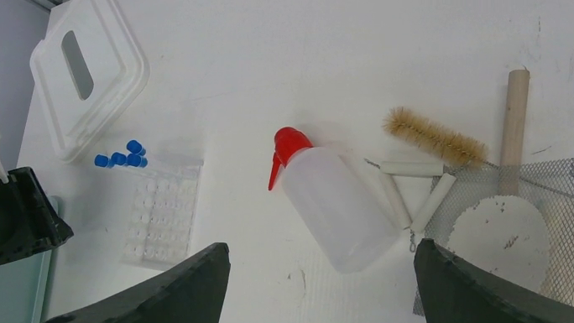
If the white squeeze bottle at (347,224) were slid straight toward the wooden handle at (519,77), would it move left or right across the image?
(A) left
(B) right
B
If the wooden handle slid into the white squeeze bottle at (347,224), which way would the white squeeze bottle at (347,224) get knocked from the camera's view, left or right?
(A) left
(B) right
A
